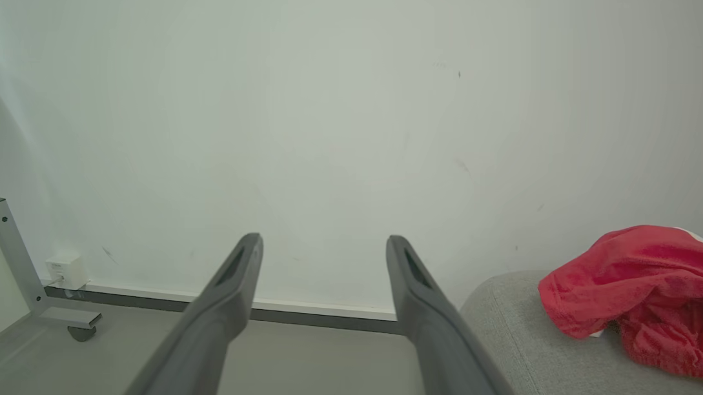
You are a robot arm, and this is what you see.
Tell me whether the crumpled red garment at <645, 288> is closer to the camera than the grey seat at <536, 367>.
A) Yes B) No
A

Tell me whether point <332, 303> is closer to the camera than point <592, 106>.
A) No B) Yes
A

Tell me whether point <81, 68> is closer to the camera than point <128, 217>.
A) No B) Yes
B

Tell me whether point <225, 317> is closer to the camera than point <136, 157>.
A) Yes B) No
A

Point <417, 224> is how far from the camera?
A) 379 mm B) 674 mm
B

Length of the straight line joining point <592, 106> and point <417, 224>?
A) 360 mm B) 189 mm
A

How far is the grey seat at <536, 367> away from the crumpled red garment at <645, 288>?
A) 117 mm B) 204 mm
A

